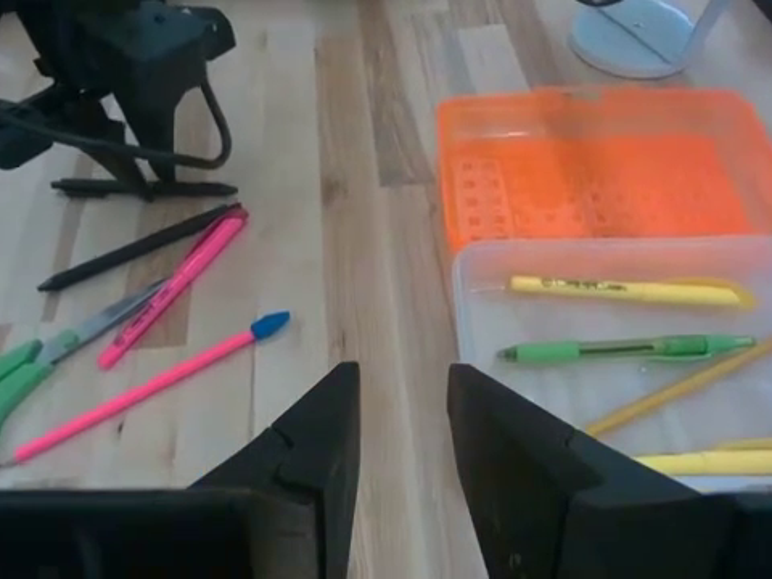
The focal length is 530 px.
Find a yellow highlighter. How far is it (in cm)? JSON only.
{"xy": [702, 291], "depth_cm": 30.3}
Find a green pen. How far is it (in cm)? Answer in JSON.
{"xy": [673, 348], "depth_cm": 29.1}
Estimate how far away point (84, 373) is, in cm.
31.7
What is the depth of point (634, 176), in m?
0.366
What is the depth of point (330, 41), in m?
0.476
